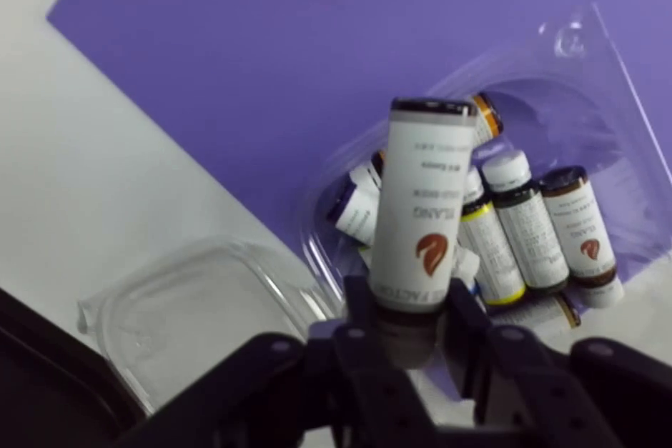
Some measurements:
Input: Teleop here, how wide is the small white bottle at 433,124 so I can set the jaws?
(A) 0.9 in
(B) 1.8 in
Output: A
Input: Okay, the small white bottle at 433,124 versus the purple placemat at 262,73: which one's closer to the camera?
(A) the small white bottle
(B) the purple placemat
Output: A
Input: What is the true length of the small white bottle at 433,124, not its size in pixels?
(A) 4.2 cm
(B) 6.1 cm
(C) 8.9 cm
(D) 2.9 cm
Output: B
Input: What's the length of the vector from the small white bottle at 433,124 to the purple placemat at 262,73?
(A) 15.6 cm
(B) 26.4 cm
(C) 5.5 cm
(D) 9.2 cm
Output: A
